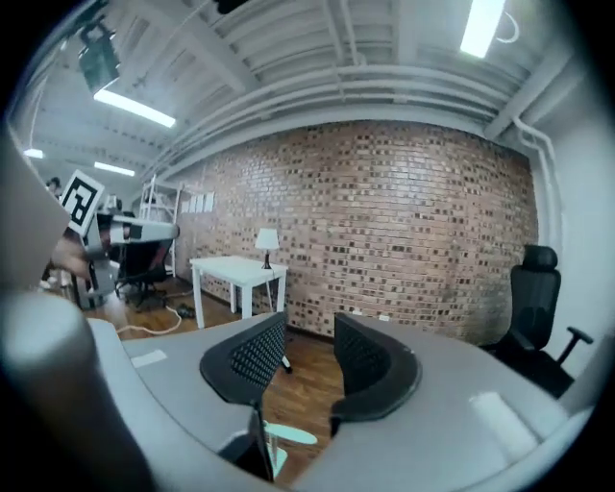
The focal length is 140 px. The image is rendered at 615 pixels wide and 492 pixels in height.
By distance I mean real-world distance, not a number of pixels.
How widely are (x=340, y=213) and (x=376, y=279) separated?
2.228ft

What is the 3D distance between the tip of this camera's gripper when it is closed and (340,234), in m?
1.25

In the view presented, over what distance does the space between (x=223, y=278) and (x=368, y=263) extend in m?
1.22

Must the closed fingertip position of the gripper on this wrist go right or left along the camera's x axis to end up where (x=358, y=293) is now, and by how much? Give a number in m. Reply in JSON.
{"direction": "right", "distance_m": 0.474}

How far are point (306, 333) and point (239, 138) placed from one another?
2775mm

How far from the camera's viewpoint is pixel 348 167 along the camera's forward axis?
4.233ft

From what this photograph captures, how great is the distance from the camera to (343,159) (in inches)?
51.41

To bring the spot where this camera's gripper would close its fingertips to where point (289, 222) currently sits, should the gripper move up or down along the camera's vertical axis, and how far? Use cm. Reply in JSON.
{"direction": "up", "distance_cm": 26.4}

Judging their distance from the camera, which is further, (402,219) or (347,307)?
(347,307)

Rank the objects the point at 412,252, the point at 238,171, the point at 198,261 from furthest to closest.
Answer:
the point at 238,171, the point at 198,261, the point at 412,252

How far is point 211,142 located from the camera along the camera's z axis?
80.85 inches

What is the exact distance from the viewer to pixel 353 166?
127.5cm

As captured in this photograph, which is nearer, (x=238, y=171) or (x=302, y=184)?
(x=302, y=184)

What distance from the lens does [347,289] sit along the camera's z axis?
1288mm

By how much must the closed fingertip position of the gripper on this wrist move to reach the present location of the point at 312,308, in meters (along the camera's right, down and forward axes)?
(0.055, 0.625, 1.292)

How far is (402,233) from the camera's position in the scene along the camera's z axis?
3.707 ft

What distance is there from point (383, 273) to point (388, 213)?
1.736ft

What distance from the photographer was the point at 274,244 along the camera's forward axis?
1259 millimetres

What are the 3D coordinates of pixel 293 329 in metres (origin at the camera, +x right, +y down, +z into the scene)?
(-0.161, 0.960, 1.460)

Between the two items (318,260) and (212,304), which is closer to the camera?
(318,260)

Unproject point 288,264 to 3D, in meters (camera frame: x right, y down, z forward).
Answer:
(-0.203, 0.232, 1.494)

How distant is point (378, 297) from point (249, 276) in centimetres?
111.3

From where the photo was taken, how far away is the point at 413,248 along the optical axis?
1094mm

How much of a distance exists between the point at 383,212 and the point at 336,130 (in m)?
1.03

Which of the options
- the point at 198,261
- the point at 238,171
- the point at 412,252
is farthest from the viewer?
the point at 238,171

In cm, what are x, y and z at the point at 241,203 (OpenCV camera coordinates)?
(-85.6, -50.8, 173.5)

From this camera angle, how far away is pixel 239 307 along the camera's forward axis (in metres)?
1.74
